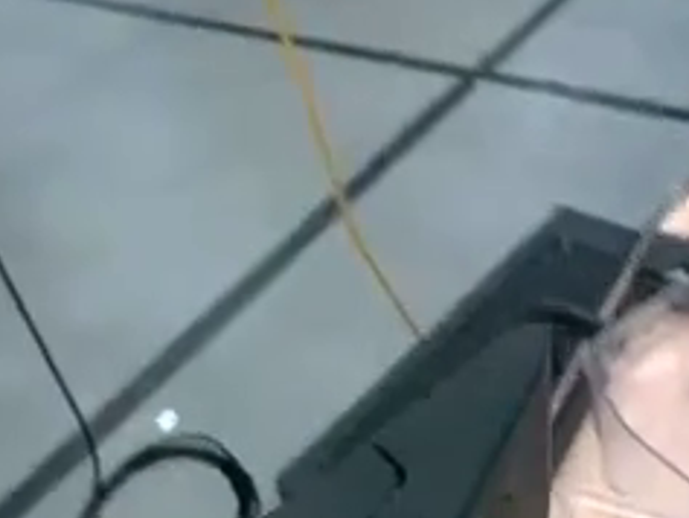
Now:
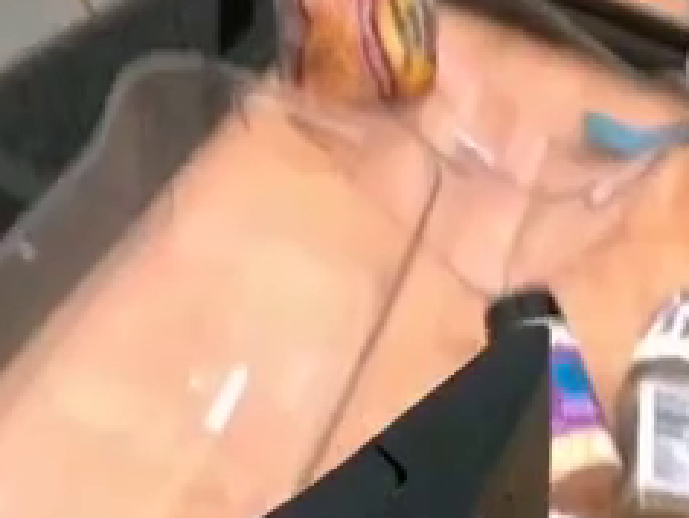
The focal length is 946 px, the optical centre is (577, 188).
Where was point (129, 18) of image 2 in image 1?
[446, 342]
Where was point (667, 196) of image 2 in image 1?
out of view
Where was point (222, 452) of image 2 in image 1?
out of view
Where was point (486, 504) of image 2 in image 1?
on the gripper
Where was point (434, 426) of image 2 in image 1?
on the gripper
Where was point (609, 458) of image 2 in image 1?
out of view
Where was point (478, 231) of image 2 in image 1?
out of view
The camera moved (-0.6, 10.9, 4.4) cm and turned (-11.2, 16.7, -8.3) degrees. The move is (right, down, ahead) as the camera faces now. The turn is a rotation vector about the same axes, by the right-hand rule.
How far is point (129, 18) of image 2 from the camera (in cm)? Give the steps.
Match in image 1: (446, 342)
Lens distortion: small
Without the rotation = (446, 342) rotated by (11.2, -16.7, 8.3) degrees = (138, 117)
Parallax in y = 117 - 18 = 99 px
Pixels from centre = 117 - 188 = -71 px
Depth = (focal length * move down - pixels from centre * move ahead) / parallax = (946 * 10.9 - (-71) * 4.4) / 99 = (10311.4 - (-312.4)) / 99 = 10623.8 / 99 = 107.3 cm
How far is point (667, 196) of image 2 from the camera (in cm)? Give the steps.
Match in image 1: out of view, so can't triangulate
Depth ≈ 68.5 cm
